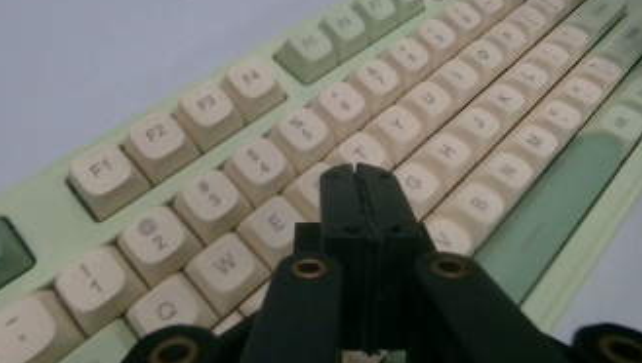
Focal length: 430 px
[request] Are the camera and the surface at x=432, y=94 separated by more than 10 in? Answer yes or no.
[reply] no
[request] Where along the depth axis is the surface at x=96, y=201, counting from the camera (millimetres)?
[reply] roughly 121 mm
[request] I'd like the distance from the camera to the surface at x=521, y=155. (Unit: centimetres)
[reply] roughly 15.0 cm
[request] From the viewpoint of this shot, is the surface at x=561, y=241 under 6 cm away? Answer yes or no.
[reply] no
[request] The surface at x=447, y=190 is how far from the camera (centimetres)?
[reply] roughly 14.3 cm
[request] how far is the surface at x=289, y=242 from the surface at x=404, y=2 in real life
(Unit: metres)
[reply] roughly 0.119 m
